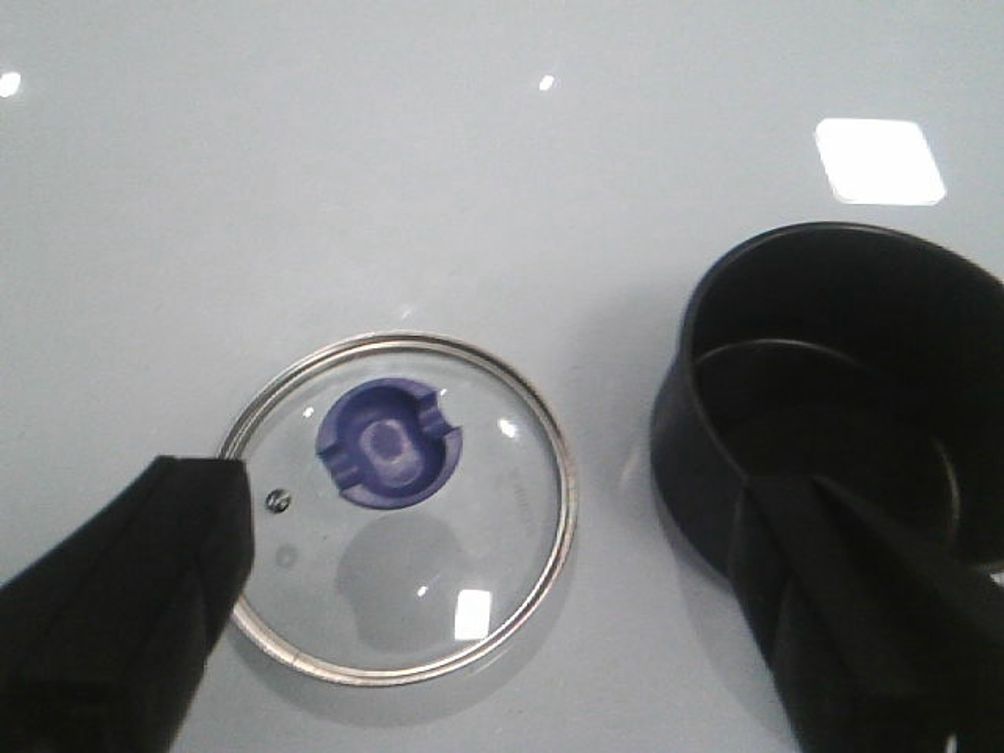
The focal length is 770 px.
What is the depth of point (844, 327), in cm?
40.7
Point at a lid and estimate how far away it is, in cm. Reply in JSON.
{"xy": [410, 469], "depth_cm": 32.2}
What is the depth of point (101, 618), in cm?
7.4
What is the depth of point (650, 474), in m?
0.384
